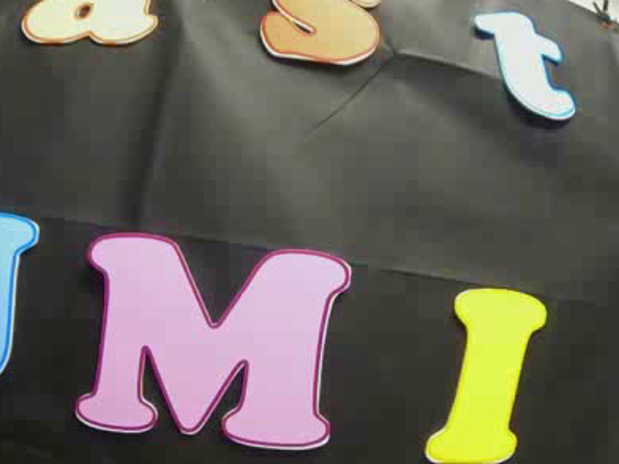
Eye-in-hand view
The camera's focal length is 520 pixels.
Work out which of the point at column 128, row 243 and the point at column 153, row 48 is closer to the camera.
The point at column 128, row 243, I think.
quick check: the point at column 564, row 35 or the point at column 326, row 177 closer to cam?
It's the point at column 326, row 177.
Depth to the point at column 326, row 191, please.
I'd estimate 70.4cm.
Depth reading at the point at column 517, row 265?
Looks like 72.9cm.
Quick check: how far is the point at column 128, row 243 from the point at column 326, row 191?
They're about 28.1cm apart.
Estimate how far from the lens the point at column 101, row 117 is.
About 69.9cm from the camera.
